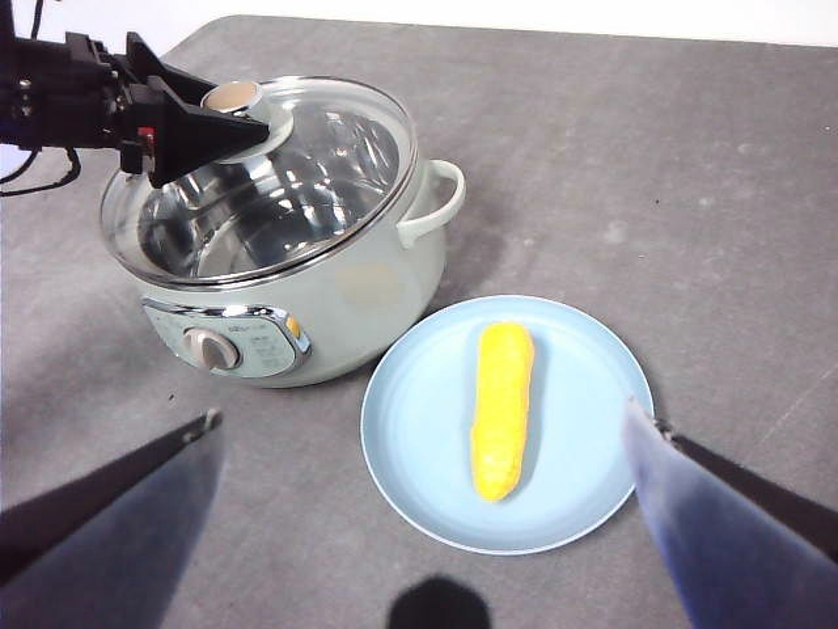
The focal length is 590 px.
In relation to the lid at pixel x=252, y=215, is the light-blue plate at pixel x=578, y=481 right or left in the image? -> Right
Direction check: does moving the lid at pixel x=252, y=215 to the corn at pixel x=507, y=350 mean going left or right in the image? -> Right
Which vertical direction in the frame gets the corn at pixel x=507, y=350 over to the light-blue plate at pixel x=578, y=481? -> Down
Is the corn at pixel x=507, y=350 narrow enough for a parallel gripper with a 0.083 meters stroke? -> Yep
